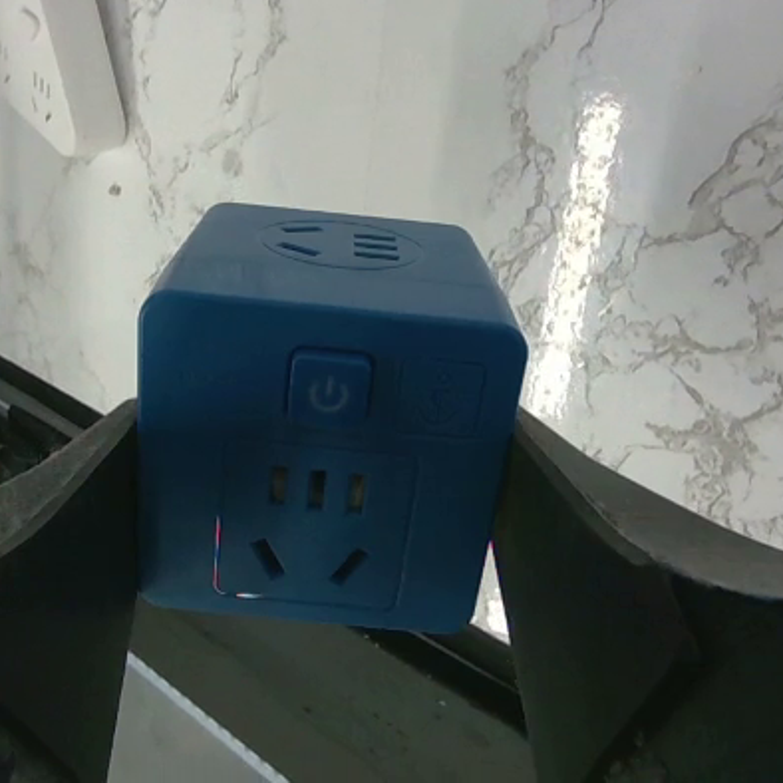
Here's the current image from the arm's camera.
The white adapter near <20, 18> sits 38.4 centimeters from the camera.
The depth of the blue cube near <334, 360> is 11.6 centimeters.
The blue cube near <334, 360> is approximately 5.7 centimeters in width.
